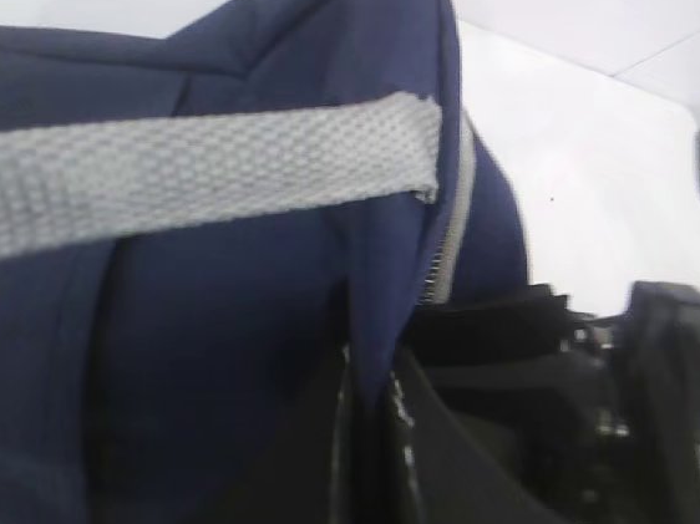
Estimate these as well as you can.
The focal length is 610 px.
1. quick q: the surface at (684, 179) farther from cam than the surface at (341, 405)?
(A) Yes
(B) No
(A)
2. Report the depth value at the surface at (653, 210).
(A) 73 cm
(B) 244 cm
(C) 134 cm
(A)
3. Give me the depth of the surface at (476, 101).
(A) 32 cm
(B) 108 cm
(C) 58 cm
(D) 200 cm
(C)
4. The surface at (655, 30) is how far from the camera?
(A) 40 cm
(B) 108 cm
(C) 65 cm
(C)
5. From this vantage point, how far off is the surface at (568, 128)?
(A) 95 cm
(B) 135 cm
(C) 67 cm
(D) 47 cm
(C)
